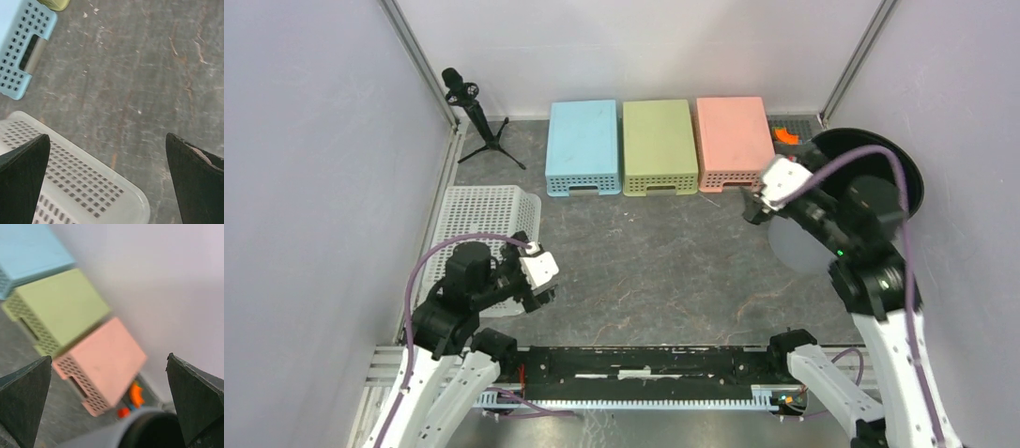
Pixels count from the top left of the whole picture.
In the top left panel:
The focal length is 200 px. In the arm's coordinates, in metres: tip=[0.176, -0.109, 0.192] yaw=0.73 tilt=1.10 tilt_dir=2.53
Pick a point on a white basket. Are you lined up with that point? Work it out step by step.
White basket: pixel (71, 180)
Where the gripper would land if lowered vertically: (156, 141)
Offset right in the picture ~ -0.110 m
Offset up in the picture ~ -0.054 m
Picture right, in the arm's axes = (cos(yaw), sin(yaw)) = (cos(0.73), sin(0.73)) = (0.745, 0.667)
Picture up, in the arm's axes = (-sin(yaw), cos(yaw)) = (-0.667, 0.745)
Move = offset right * picture right + offset up * picture up = -0.110 * (0.745, 0.667) + (-0.054) * (-0.667, 0.745) = (-0.046, -0.114) m
Goal = tip + move = (0.176, -0.109) + (-0.046, -0.114) = (0.130, -0.223) m
Length of the move = sqrt((-0.046)**2 + (-0.114)**2) = 0.123 m
Lined up (within 0.02 m)? 0.123 >= 0.02, so no
